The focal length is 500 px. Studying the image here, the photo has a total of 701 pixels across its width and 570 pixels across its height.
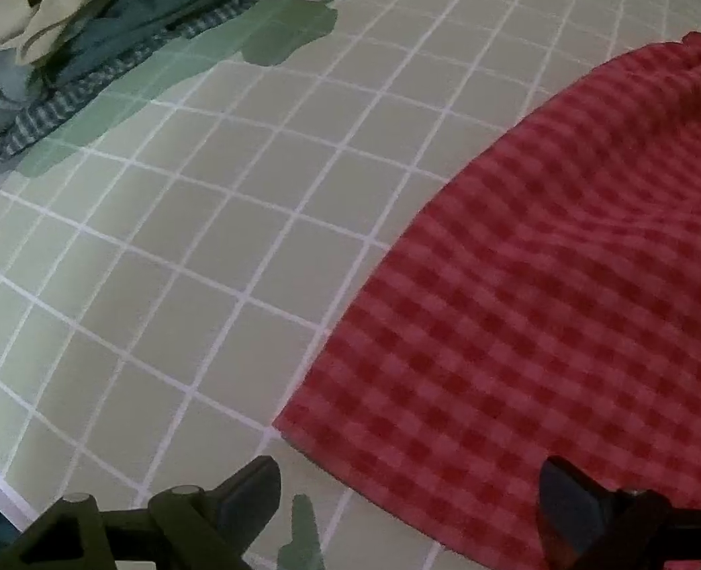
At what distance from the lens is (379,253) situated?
21.9 cm

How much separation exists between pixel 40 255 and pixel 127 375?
0.101 meters

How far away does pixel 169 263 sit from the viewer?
226 millimetres

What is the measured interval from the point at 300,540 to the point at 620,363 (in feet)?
0.478

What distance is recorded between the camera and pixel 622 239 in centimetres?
19.8

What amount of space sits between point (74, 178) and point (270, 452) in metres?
0.204

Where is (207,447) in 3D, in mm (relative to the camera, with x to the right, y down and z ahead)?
(-59, 63, 185)

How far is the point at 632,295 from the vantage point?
0.616 feet

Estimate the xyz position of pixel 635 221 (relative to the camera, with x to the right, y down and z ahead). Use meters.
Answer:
(0.135, -0.033, 0.207)

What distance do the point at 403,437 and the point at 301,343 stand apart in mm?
57

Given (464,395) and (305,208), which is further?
(305,208)

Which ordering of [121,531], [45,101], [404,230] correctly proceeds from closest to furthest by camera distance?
[121,531] → [404,230] → [45,101]

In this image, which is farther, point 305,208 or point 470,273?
point 305,208

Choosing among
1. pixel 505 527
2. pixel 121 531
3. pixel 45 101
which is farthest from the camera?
pixel 45 101

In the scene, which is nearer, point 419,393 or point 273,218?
point 419,393

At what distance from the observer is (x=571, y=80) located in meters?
0.269

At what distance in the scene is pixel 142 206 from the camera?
244 millimetres

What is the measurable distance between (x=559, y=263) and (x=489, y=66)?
14.9 cm

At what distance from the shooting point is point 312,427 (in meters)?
0.180

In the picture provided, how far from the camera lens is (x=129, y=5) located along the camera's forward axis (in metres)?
0.280

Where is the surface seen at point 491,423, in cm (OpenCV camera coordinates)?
(5.2, 5.2, 17.5)

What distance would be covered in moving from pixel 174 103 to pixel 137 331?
15.1 centimetres

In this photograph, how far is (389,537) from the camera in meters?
0.163
